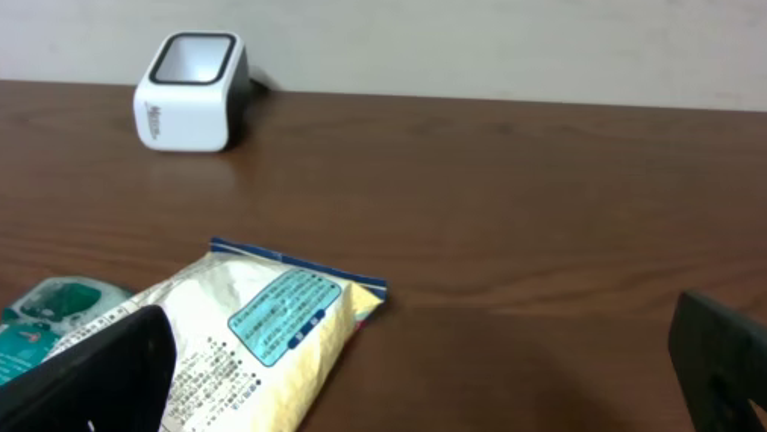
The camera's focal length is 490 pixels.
The gripper needs to line up with the white barcode scanner seen at (193, 94); what side-to-side move does that take (mm)? Return JSON. Use signs: + is right.
=> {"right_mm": -201}
The gripper needs to line up with the packet seen at (267, 311); what side-to-side move does that take (mm)? Return JSON. Count right as positive.
=> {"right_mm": -77}
Forward gap along the tool axis between gripper tips and the white barcode scanner seen at (193, 94) (mm)? Return JSON.
=> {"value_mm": 358}
Distance the end effector must still advance to draw level with the packet seen at (267, 311) (mm)? Return JSON.
=> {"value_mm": 131}
